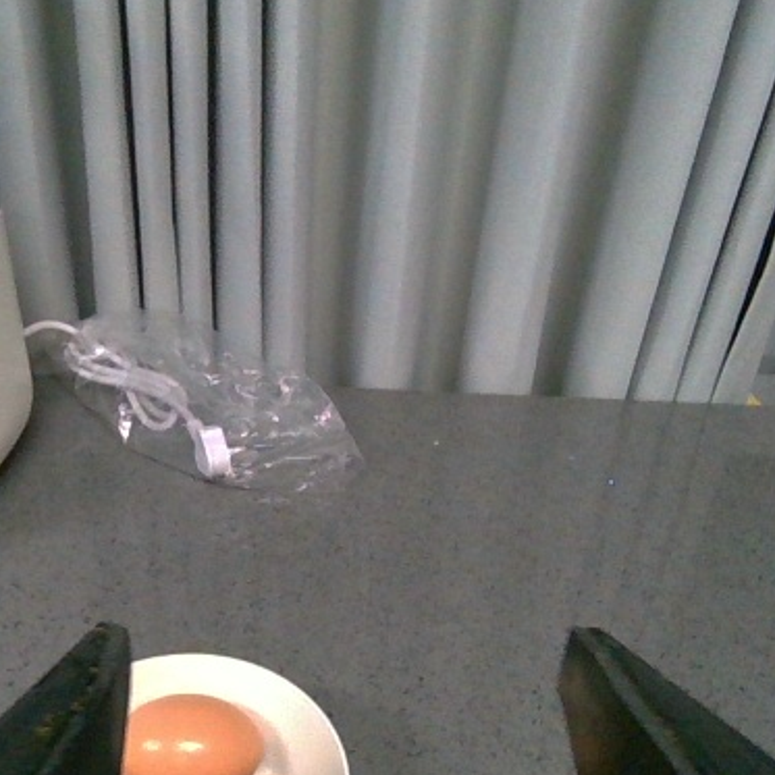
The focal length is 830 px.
The off-center distance of the egg at <192, 744> from the gripper centerline is 1.4in left.
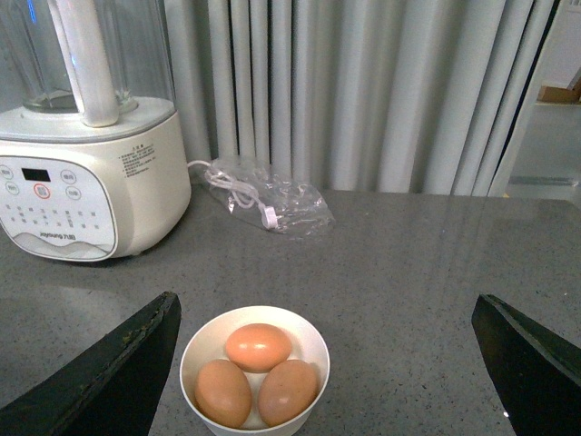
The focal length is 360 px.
The off-center distance of the bowl at <204, 347> from the gripper centerline is 3.2in left.
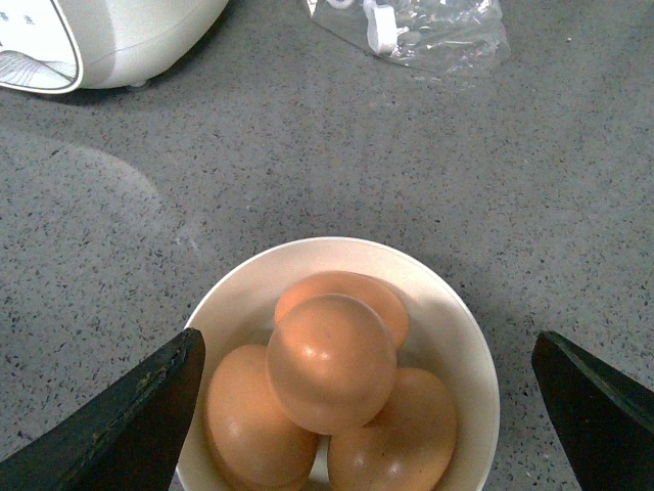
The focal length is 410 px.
The off-center distance of the white bowl at <446, 345> from the gripper centerline is 1.5in right.
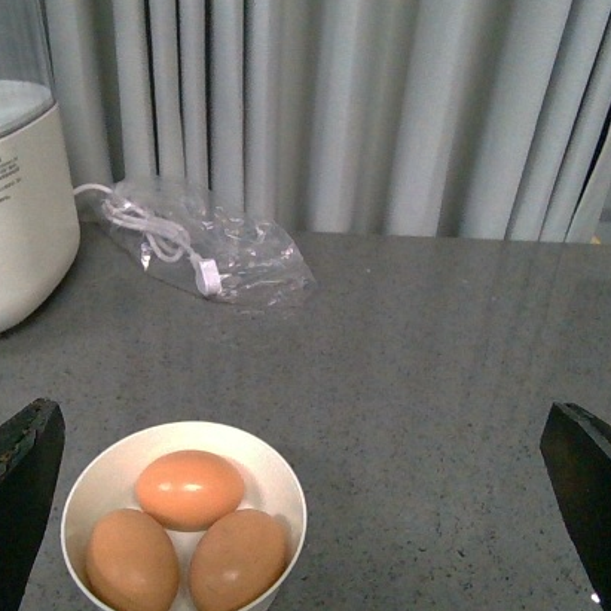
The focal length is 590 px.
The off-center distance of the bowl at <103, 489> from the gripper centerline is 3.2in left.
